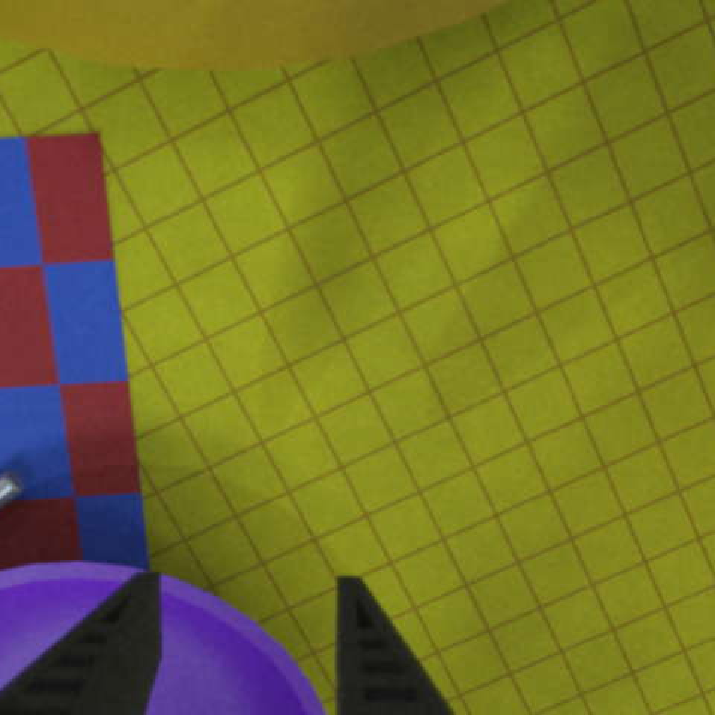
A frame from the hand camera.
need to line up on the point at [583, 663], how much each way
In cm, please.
right 6.1 centimetres; down 3.4 centimetres

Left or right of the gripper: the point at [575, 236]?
right

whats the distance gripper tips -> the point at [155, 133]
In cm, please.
roughly 7.8 centimetres

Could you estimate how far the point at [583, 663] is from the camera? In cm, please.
roughly 17.7 centimetres

